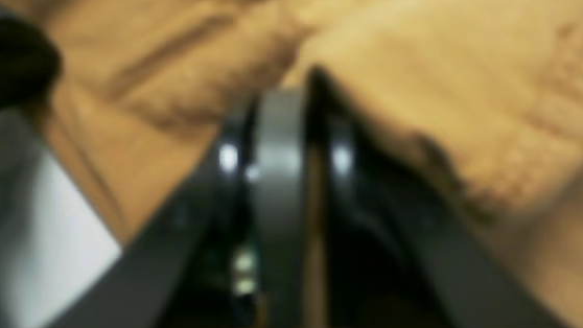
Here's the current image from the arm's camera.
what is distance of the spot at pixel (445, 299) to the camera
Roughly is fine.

7 cm

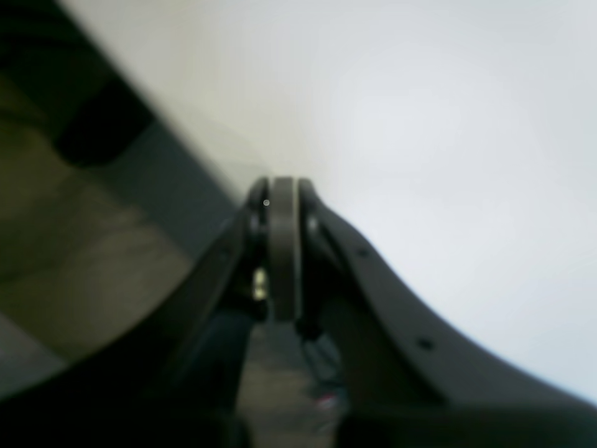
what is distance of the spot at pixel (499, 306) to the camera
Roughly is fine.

15 cm

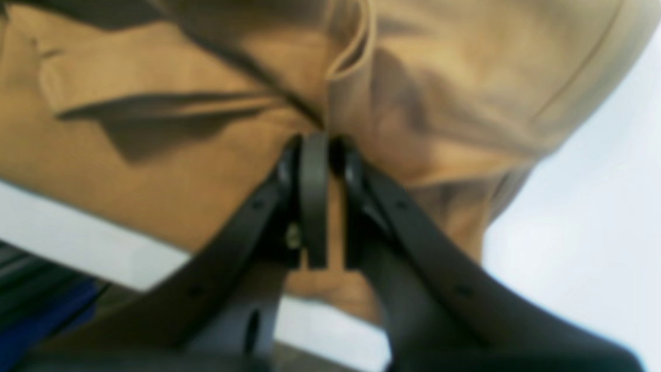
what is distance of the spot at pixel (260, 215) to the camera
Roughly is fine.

8 cm

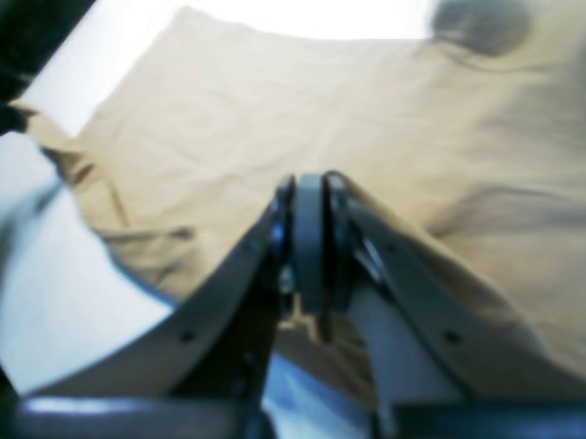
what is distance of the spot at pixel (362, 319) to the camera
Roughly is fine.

9 cm

